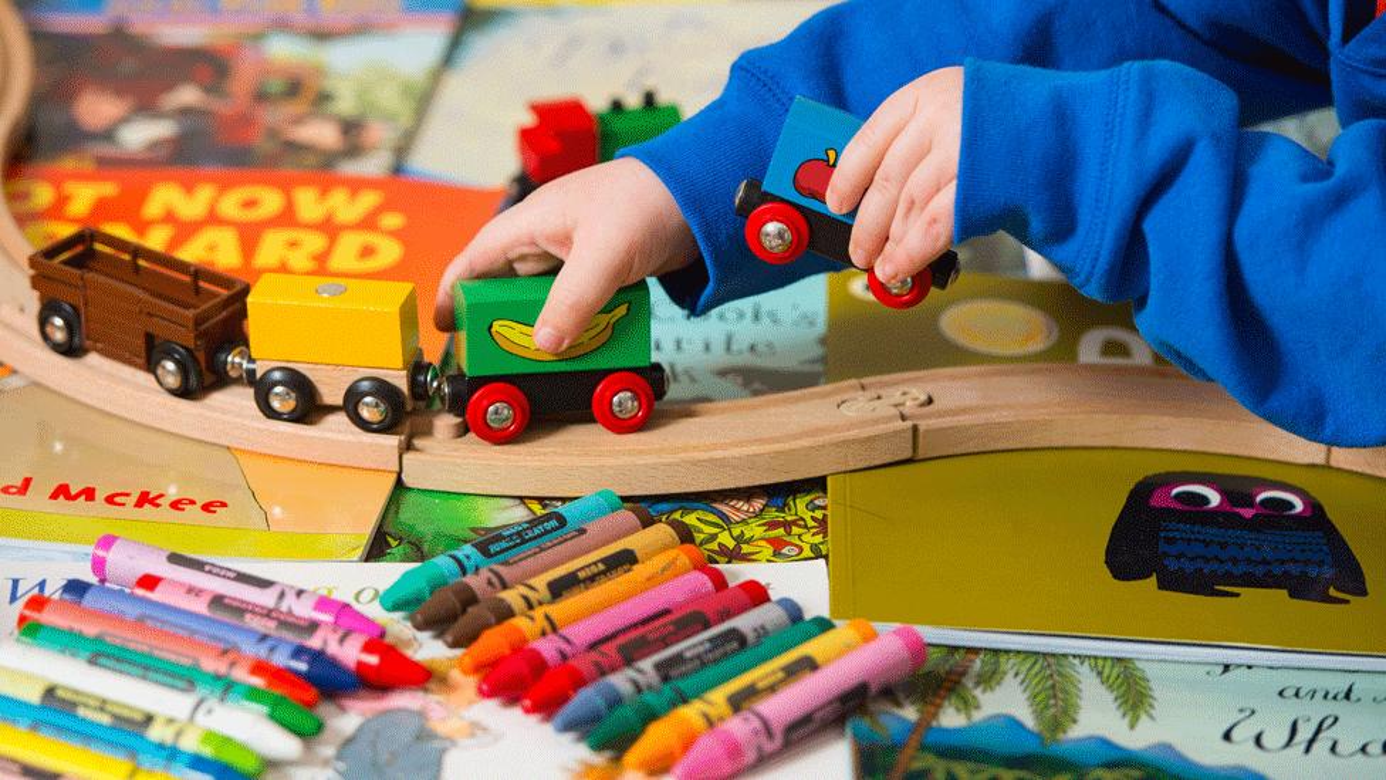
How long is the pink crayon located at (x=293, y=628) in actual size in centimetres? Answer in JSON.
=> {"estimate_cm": 8.7}
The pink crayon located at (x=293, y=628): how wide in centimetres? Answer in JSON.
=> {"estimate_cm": 0.7}
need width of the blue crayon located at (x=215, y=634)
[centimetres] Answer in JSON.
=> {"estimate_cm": 0.7}
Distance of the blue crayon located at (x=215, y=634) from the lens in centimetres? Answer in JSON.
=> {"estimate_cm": 65.3}
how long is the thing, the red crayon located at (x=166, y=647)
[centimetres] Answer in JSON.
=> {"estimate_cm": 8.5}
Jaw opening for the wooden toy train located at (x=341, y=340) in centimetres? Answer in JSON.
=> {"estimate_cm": 4.1}
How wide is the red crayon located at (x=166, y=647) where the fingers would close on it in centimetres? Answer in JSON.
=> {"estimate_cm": 0.8}
